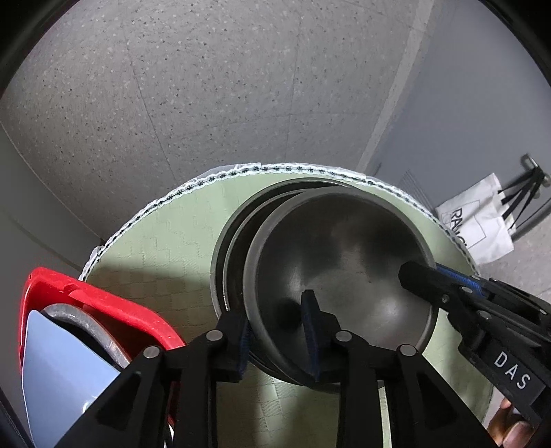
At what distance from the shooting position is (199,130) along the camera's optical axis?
0.691 metres

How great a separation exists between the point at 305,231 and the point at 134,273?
17.2cm

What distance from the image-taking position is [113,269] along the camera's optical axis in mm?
186

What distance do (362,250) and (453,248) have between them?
17.6 cm

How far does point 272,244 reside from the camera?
126 mm

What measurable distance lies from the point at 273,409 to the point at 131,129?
848 mm

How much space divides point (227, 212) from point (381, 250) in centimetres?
15.0

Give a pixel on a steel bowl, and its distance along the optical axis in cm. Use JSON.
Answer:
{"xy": [341, 262], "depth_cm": 15.5}

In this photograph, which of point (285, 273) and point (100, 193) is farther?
point (100, 193)

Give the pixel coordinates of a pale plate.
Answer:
(59, 365)

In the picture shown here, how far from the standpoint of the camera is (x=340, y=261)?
6.10 inches

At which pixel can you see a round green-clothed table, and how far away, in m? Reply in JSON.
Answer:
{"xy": [155, 258], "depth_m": 0.193}

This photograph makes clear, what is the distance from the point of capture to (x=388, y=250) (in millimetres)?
146

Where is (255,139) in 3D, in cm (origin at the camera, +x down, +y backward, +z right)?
(-41.5, -81.4, -7.6)

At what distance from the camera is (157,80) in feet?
1.507

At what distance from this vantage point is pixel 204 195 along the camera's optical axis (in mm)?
226

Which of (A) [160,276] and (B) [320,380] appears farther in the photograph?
(A) [160,276]

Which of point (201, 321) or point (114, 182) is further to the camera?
point (114, 182)

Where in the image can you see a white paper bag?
[479, 221]

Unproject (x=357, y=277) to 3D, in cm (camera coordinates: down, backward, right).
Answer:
(2.6, -15.2, 6.1)

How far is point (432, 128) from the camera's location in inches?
28.02

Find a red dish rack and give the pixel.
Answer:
(96, 303)
